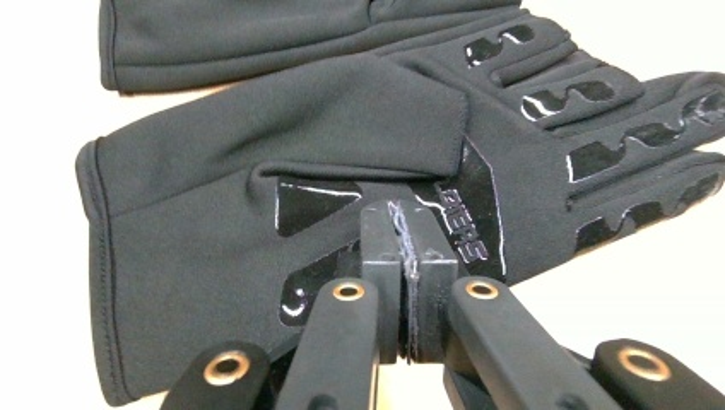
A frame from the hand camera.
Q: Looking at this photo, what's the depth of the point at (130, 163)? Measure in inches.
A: About 6.3 in from the camera.
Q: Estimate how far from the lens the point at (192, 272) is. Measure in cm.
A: Maybe 13.4 cm.
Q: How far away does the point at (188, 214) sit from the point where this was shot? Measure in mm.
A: I'd say 149 mm.
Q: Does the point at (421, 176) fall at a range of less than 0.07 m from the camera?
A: no
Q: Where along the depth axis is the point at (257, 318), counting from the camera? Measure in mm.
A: The camera is 124 mm from the point at (257, 318).
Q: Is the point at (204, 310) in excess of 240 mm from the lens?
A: no
